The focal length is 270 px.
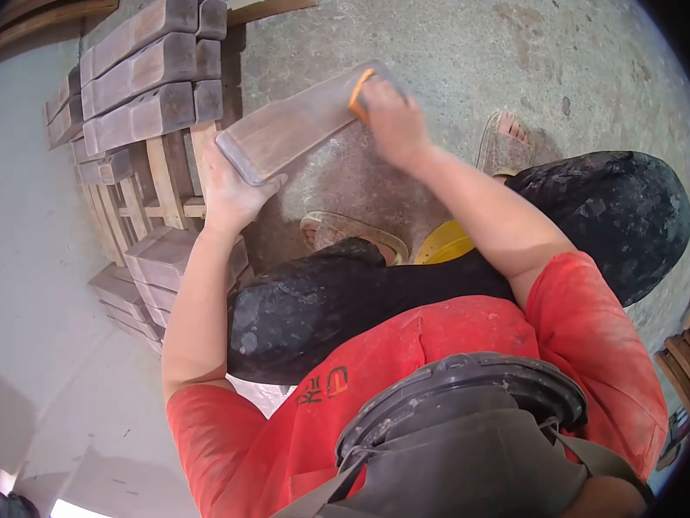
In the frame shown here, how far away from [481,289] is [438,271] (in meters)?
0.106

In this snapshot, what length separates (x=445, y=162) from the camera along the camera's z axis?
29.3 centimetres

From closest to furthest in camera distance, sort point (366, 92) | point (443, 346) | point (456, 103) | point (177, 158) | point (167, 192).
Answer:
1. point (443, 346)
2. point (366, 92)
3. point (456, 103)
4. point (167, 192)
5. point (177, 158)

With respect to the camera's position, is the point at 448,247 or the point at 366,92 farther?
the point at 448,247

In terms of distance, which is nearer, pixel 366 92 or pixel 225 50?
pixel 366 92

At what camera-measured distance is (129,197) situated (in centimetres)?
58.2

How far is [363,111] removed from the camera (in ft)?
1.067

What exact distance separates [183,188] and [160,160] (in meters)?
0.163

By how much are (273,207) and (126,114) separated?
0.413 m

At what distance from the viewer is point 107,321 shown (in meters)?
0.785

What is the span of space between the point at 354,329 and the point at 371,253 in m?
0.199

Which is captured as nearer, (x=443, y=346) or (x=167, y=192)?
(x=443, y=346)

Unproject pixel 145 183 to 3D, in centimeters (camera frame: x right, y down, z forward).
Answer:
(-67.5, -26.1, 69.0)

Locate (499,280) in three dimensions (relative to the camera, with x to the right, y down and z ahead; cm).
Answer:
(21.3, 2.9, 31.9)

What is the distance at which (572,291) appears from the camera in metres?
0.154

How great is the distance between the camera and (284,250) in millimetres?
690

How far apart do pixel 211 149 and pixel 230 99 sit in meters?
0.344

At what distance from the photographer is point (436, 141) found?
18.16 inches

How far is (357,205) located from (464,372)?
20.37 inches

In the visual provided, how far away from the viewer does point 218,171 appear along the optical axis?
0.881ft

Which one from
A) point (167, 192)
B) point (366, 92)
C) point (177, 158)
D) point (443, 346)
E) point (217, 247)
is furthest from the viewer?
point (177, 158)

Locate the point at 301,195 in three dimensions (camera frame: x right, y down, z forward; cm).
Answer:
(-9.8, -14.8, 59.7)

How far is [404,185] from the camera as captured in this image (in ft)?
1.769
